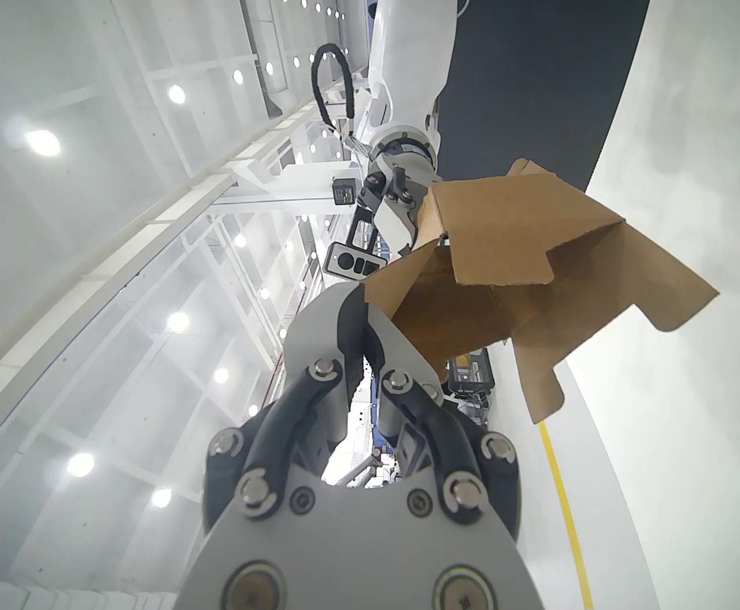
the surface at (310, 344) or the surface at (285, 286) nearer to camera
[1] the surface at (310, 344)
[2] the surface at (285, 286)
1
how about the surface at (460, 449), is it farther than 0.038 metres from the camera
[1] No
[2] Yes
2
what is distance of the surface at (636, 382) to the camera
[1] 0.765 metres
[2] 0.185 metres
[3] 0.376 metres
3
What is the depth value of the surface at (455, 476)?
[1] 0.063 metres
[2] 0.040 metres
1
